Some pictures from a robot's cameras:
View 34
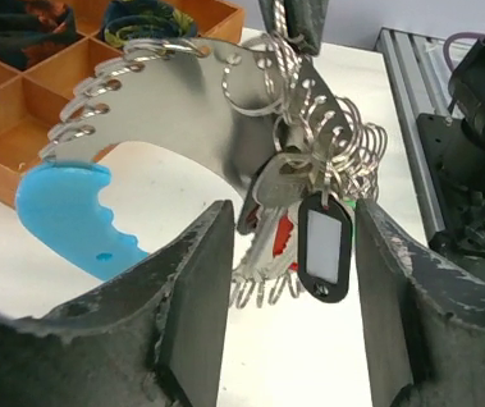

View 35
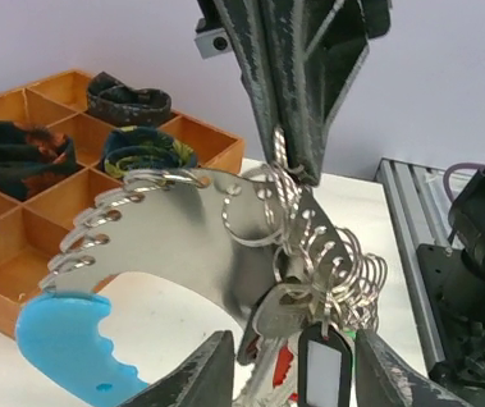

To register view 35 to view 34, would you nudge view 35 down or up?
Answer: up
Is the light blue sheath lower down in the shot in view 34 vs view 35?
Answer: no
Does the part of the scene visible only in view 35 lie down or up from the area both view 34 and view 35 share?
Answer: up
